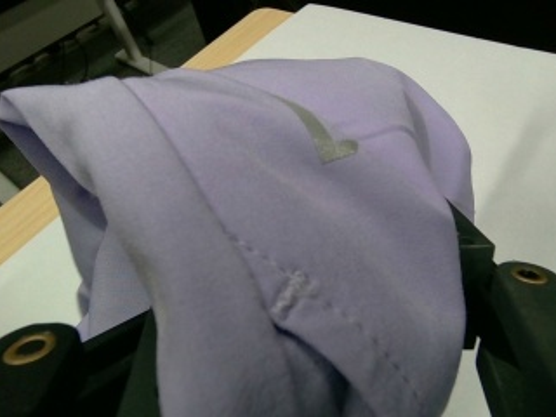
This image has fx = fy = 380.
<question>Of the surface at (x=430, y=49) and the surface at (x=344, y=141), which lies nearer to the camera?</question>
<answer>The surface at (x=344, y=141)</answer>
<question>Can you tell how far the cloth near (x=291, y=200) is from the camera? A rough figure will do. Spell it out.</question>
<answer>Seven centimetres</answer>
<question>distance from camera to the surface at (x=258, y=273)? A rough figure will do. Spell it out.</question>
<answer>Six centimetres</answer>
<question>What depth does the camera see the surface at (x=409, y=360) at? A rough figure will do. Spell it out.</question>
<answer>Six centimetres</answer>
<question>Tell me the distance from the viewpoint to the surface at (x=165, y=179). A rough figure will do. Spell it out.</question>
<answer>Six centimetres</answer>
